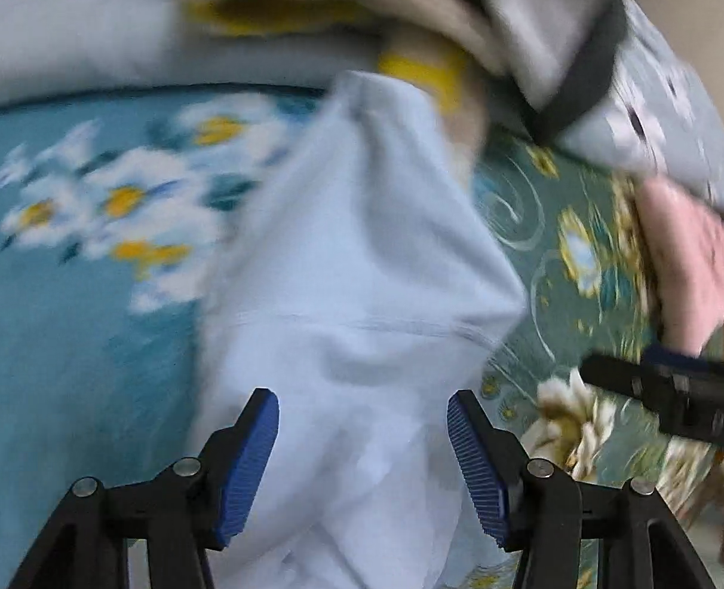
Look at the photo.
Is pixel (652, 235) or is pixel (100, 274) the farther one from the camera?
(A) pixel (652, 235)
(B) pixel (100, 274)
(A)
Depth check: which is nearer the camera, pixel (140, 229) or pixel (467, 407)?
(A) pixel (467, 407)
(B) pixel (140, 229)
(A)
Pixel (580, 133) is how far from the camera?
(A) 44.5 cm
(B) 64.2 cm
(C) 21.3 cm
(D) 30.8 cm
(D)
Check if pixel (360, 66) is closer to camera than pixel (575, 138).
(A) No
(B) Yes
(B)
What is the direct line distance between pixel (575, 138) and pixel (100, 274)?
(A) 42.9 cm
(B) 64.3 cm
(A)
